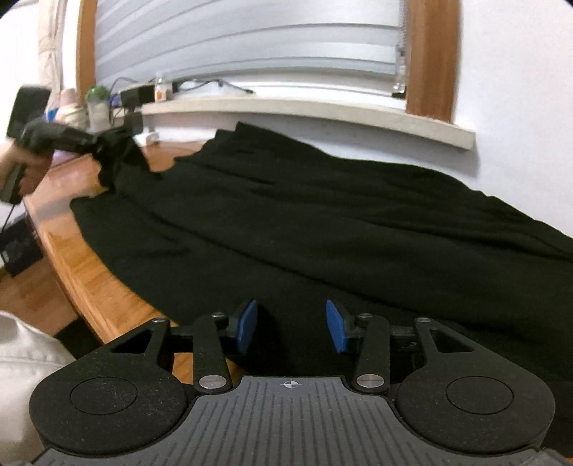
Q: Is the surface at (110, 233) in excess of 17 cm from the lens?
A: yep
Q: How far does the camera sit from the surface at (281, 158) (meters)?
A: ~0.412 m
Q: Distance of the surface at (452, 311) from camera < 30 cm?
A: yep
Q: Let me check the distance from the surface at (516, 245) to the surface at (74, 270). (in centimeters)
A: ~48.0 cm
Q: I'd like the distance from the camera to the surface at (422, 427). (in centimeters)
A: ~4.0 cm
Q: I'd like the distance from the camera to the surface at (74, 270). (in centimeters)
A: ~19.9 cm
